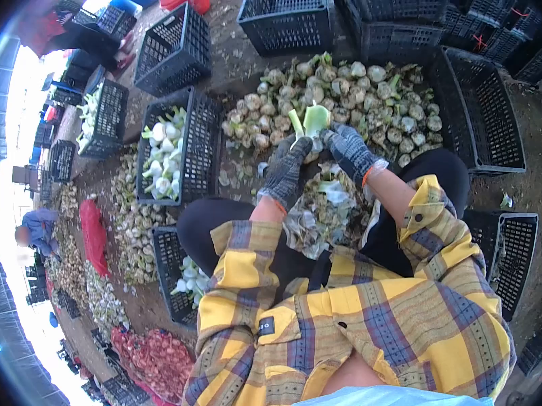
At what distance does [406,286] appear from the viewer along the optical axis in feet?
0.737

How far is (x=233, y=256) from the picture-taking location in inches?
12.13

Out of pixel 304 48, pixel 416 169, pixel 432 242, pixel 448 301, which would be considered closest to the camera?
pixel 448 301

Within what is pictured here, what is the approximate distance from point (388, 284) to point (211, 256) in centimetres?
29.2

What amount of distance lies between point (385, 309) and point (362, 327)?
0.040m

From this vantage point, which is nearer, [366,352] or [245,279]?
[366,352]

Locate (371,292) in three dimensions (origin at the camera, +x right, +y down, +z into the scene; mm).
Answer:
(142, 128, 251)

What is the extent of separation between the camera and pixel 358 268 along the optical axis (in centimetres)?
36.1

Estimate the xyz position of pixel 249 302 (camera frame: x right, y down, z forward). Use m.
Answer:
(-0.034, 0.152, 0.291)

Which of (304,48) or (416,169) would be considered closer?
(416,169)

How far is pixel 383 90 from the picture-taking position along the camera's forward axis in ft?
1.721

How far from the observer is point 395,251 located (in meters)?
0.350

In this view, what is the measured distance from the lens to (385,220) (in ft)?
1.198

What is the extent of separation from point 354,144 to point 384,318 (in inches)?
9.89

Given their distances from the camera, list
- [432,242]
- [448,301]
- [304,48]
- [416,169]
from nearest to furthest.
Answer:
[448,301] < [432,242] < [416,169] < [304,48]

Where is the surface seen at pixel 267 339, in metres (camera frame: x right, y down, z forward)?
(-0.006, 0.175, 0.226)

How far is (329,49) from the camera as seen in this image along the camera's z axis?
609 mm

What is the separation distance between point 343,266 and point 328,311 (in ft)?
0.466

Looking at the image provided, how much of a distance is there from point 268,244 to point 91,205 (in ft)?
5.580

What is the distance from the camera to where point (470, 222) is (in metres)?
0.525

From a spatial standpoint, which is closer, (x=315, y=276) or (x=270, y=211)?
(x=270, y=211)

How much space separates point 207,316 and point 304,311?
143 mm

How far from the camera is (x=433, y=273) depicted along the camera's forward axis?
0.210m
